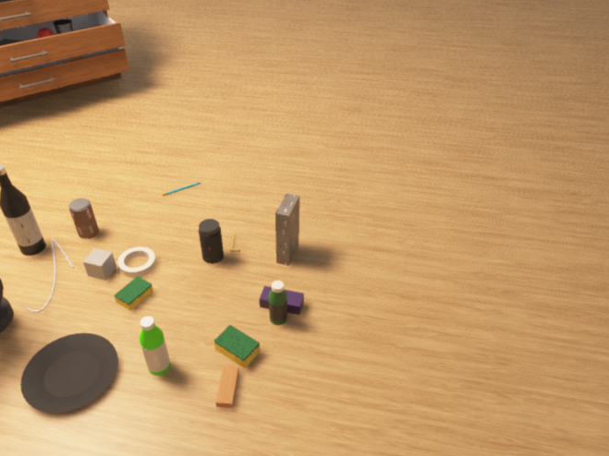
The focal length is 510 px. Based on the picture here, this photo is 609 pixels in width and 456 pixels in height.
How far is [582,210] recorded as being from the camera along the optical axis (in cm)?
178.1

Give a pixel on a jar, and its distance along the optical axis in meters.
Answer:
[211, 241], 1.480 meters

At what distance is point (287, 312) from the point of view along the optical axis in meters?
1.405

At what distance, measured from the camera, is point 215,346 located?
1.293 m

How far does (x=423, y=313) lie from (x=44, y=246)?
1168mm

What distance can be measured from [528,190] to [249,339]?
46.07 inches

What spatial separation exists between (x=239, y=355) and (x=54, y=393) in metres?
0.446

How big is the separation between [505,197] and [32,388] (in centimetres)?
157.4

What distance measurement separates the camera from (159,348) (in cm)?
118.6

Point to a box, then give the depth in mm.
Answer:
(287, 229), 1452 mm

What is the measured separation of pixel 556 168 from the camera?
1.978 metres

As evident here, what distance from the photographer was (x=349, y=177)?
190.8 centimetres

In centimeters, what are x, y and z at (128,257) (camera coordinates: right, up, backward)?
(-53.7, -8.9, -154.4)

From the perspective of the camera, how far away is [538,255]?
1607mm

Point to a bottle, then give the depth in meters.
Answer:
(277,304), 1.317 meters

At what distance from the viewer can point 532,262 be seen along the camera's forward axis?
1.582 m

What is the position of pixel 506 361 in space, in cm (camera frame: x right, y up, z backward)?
(50.4, -33.3, -130.5)
